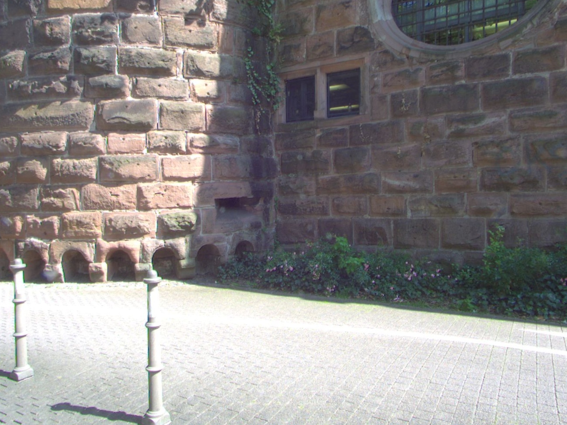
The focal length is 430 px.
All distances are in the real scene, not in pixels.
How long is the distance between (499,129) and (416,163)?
1241 mm

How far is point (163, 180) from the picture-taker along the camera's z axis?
6.83 meters

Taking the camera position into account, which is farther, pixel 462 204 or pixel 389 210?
pixel 389 210

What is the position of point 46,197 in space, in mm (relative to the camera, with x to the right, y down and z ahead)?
(-3780, -233, 6651)

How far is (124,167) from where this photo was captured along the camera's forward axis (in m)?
6.58

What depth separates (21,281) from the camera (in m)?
6.81

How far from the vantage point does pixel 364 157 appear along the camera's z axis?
7.20m

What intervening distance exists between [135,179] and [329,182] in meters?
3.28

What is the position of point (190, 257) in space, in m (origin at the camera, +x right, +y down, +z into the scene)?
(-1.55, 0.72, 7.04)

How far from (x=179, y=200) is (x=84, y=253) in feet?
5.58

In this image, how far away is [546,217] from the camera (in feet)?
20.0

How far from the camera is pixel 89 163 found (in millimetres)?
6558

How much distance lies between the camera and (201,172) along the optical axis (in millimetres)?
7084

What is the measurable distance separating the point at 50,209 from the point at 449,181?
6.28 metres

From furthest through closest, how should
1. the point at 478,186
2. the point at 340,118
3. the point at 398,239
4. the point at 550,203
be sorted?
the point at 340,118
the point at 398,239
the point at 478,186
the point at 550,203

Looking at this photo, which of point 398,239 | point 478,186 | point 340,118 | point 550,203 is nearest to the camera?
point 550,203

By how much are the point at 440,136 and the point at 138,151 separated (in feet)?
15.5

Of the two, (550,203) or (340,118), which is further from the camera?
(340,118)

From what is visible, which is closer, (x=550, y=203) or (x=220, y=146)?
(x=550, y=203)

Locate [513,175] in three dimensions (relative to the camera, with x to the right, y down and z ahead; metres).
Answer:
(3.27, -0.52, 6.23)

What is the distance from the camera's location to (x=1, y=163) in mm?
6780

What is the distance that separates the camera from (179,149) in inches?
272

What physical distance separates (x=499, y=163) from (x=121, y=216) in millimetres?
5748
